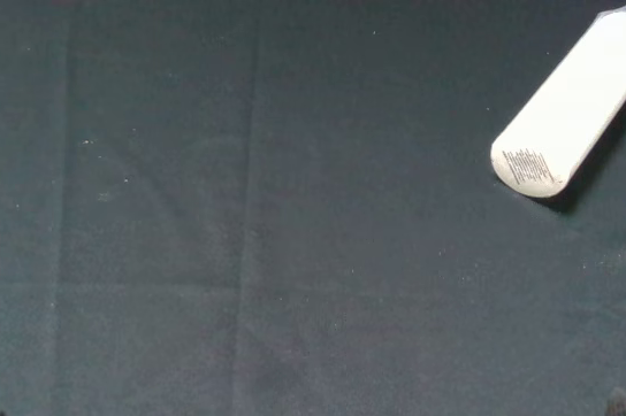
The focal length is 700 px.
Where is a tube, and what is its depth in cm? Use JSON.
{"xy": [573, 108], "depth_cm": 44.0}
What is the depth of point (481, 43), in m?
0.528
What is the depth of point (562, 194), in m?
0.452
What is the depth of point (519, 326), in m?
0.400
